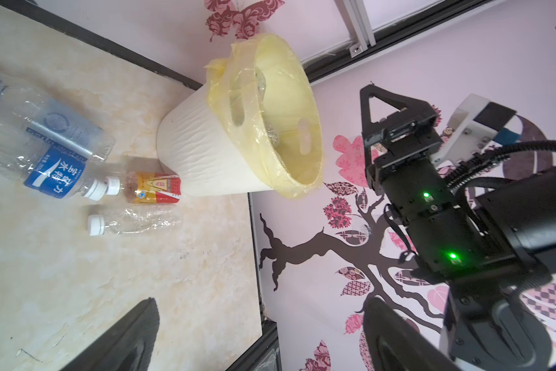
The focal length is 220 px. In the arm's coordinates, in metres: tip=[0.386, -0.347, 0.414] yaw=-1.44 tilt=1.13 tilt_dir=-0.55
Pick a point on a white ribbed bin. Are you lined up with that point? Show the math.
White ribbed bin: at (197, 151)
Where the gripper would land if it went straight down: (35, 280)
Error right in the image: about 0.147 m
Error up in the image: about 0.205 m
Image right, in the arm's axes = (cos(yaw), sin(yaw)) = (cos(-1.44), sin(-1.44)) = (0.130, -0.991)
Image up, in the arm's axes = (-sin(yaw), cos(yaw)) = (0.991, 0.130)
Move = error right * image right + error up * image up = 0.147 * (0.130, -0.991) + 0.205 * (0.991, 0.130) = (0.222, -0.119) m
Target = tip + move = (0.386, -0.347) + (0.222, -0.119) = (0.608, -0.466) m
Distance to move = sqrt(0.222^2 + (-0.119)^2) = 0.252 m
Lined up (within 0.02 m)? 0.252 >= 0.02, so no
